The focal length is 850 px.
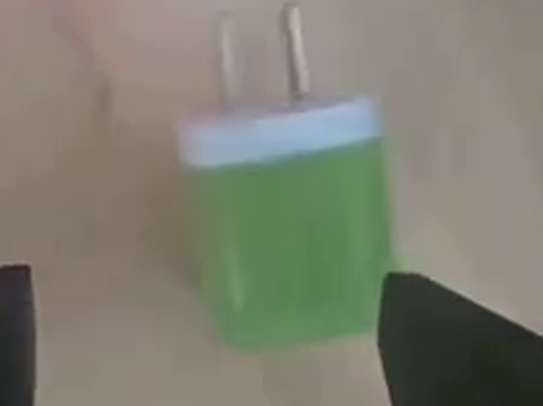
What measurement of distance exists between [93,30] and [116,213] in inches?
1.41

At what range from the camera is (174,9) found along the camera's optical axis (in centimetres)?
16.1

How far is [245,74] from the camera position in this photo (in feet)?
0.548

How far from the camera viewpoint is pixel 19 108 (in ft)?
0.513

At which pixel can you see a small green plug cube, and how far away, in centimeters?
(289, 226), 14.3 centimeters

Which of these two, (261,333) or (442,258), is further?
(442,258)

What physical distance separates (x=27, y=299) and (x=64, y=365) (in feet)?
0.254

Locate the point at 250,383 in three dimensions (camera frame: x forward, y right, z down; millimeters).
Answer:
(178, -5, 37)

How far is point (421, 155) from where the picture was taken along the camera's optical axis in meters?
0.179

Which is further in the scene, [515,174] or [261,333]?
[515,174]

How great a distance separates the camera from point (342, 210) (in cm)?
14.4

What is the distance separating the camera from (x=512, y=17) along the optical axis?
7.06 inches

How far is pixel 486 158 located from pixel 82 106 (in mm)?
84

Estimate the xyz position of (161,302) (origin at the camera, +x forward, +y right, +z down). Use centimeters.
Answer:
(17.0, -2.3, 2.0)

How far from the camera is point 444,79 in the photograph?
17.8cm

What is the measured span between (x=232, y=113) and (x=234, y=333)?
45 mm

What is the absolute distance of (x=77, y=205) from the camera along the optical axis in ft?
0.533

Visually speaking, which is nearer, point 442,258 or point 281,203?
point 281,203
